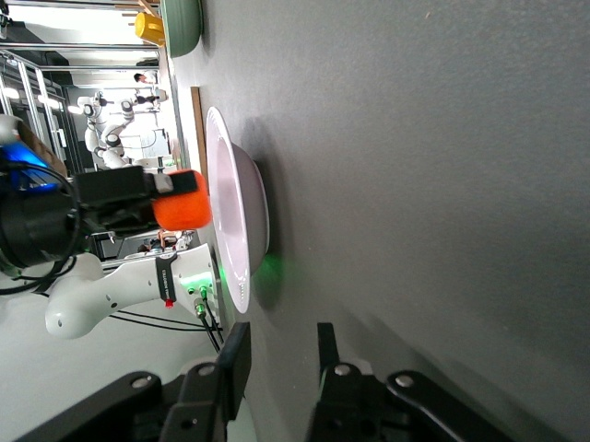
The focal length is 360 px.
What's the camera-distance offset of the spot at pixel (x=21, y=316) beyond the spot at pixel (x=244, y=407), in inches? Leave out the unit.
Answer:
9.3
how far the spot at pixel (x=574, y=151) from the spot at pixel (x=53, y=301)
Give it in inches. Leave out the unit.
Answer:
37.2
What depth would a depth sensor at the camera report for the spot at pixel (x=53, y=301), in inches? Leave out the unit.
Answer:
30.7
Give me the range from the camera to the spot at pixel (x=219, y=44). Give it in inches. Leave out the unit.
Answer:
18.1
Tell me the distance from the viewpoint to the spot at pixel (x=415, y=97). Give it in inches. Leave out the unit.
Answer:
5.1
